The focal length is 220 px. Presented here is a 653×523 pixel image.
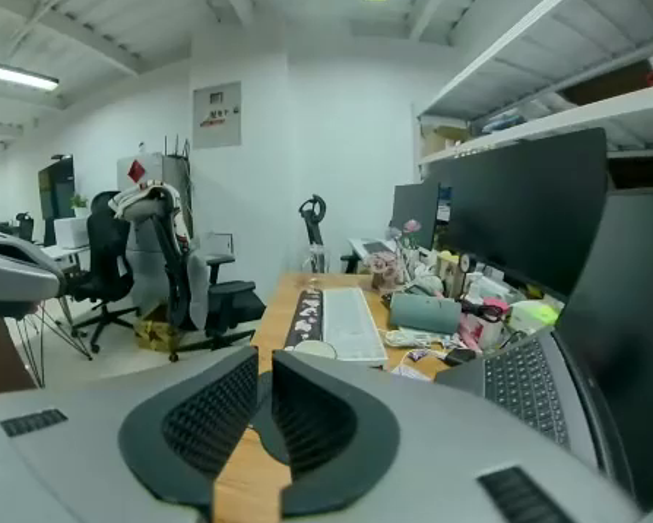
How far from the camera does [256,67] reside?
4.588 ft

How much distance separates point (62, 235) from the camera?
96.0 cm

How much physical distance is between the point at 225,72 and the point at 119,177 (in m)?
1.332

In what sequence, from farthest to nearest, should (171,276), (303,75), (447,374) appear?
(303,75)
(171,276)
(447,374)

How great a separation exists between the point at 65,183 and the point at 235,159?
6.582ft

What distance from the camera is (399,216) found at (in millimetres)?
1585

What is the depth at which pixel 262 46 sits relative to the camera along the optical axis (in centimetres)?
134.3

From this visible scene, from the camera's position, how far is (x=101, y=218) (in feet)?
3.110

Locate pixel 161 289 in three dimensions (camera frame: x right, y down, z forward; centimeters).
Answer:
(-142.5, 28.7, 159.2)

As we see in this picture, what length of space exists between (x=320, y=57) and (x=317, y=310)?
7.018ft

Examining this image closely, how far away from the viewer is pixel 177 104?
5.102ft

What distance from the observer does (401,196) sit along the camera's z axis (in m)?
1.543

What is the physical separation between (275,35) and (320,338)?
2.298m

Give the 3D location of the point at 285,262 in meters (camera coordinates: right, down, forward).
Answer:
(-0.350, 0.009, 1.899)

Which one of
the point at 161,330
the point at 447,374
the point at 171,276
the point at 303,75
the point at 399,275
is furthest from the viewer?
the point at 303,75

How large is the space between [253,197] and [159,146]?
49.24 inches

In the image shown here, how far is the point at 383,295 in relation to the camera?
0.811 m

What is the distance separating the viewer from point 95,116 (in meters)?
1.436

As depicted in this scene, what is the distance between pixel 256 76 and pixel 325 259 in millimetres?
1701

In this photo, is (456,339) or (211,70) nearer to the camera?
(456,339)

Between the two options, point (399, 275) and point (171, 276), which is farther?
point (171, 276)

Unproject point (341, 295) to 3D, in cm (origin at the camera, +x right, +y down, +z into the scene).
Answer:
(5.2, 11.9, 78.4)

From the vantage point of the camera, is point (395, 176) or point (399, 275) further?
point (395, 176)
